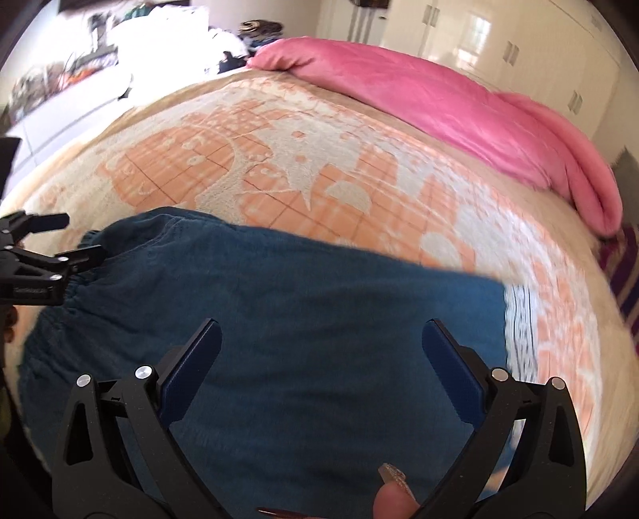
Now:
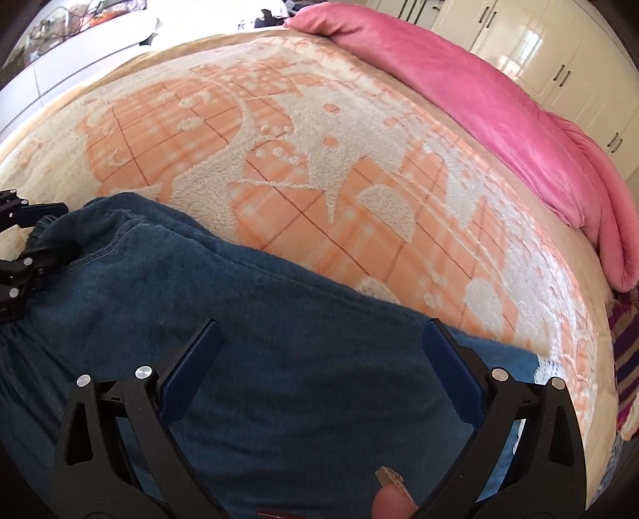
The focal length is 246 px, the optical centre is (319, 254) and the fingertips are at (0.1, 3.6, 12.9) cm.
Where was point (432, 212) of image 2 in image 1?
[385, 193]
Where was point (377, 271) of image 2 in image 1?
[346, 233]
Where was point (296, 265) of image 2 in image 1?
[289, 232]
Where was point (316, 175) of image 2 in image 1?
[293, 182]
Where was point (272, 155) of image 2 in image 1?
[260, 173]
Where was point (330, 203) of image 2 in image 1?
[306, 198]
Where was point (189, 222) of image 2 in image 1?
[214, 217]
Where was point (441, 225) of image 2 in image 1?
[393, 201]
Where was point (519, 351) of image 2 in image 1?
[482, 279]
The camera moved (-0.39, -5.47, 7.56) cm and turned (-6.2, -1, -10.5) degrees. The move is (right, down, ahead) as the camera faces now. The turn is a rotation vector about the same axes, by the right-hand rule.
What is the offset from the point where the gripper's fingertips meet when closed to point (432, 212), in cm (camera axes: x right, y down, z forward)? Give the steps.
In image 1: (385, 193)
Lens distortion: small
With the camera's turn undone = (385, 193) rotated by (6.2, 1, 10.5) degrees = (405, 178)
Parallax in y = 178 − 212 = -34 px
Pixels from centre = 178 − 254 = -76 px
Depth = (focal length × move down − pixels from centre × move ahead) / parallax = (246 × (-5.47) − (-76) × 7.56) / (-34) = (-1345.62 − (-574.56)) / (-34) = -771.06 / (-34) = 22.7 cm
Right of the camera ≈ 11.4 cm
Down from the camera ≈ -4.3 cm
Offset = (right, down, depth) − fingertips = (11.4, -4.3, 22.7) − (0.1, 3.6, 12.9) = (11.3, -7.9, 9.8) cm
Is that point where the fingertips would close? no
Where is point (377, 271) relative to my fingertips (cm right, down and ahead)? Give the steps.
In image 1: (346, 233)
Lens distortion: small
With the camera's turn undone = (346, 233) rotated by (6.2, 1, 10.5) degrees = (357, 212)
Parallax in y = 212 − 271 = -59 px
Pixels from centre = 212 − 254 = -42 px
Depth = (focal length × move down − pixels from centre × move ahead) / parallax = (246 × (-5.47) − (-42) × 7.56) / (-59) = (-1345.62 − (-317.52)) / (-59) = -1028.1 / (-59) = 17.4 cm
Right of the camera = (x − centre x) × depth / focal length = (377 − 319) × 17.4 / 246 = 4.1 cm
Down from the camera = (y − centre y) × depth / focal length = (271 − 254) × 17.4 / 246 = 1.2 cm
Offset = (right, down, depth) − fingertips = (4.1, 1.2, 17.4) − (0.1, 3.6, 12.9) = (4.0, -2.4, 4.5) cm
Is that point where the fingertips would close? no
